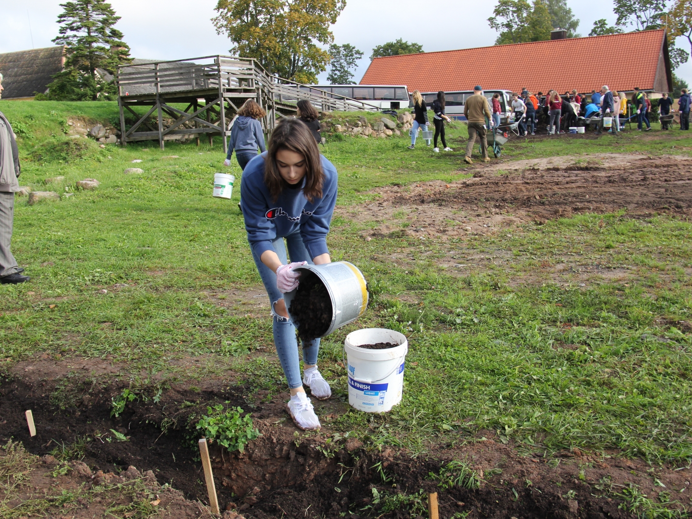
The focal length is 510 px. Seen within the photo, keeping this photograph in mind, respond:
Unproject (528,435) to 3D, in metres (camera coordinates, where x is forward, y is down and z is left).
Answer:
(2.76, 0.95, -0.99)

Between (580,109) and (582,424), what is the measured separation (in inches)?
899

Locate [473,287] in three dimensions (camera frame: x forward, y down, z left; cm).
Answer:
(488, 26, -122)

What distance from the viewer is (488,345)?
147 inches

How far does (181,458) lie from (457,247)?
14.3 ft

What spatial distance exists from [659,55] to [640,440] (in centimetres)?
3655

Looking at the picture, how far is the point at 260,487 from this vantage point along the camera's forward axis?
2.88m

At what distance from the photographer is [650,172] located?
33.7 feet

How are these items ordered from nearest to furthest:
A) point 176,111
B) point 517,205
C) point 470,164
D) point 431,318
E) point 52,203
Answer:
point 431,318 → point 517,205 → point 52,203 → point 470,164 → point 176,111

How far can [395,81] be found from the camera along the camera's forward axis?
127 feet

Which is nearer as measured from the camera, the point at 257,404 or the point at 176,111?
the point at 257,404

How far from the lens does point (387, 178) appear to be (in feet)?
39.7

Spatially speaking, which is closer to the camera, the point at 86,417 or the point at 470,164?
the point at 86,417

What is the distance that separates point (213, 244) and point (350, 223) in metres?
2.09

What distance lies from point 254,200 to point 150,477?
1565 mm

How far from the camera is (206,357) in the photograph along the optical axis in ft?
12.7

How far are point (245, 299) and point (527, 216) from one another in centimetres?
469

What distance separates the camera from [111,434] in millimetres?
3227

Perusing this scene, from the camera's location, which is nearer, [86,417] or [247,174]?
[247,174]

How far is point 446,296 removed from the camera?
15.5ft

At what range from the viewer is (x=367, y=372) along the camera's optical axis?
116 inches

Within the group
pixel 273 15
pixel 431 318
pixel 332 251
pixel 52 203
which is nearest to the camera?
pixel 431 318

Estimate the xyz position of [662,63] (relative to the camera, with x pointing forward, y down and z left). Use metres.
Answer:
(34.45, -13.27, -21.40)
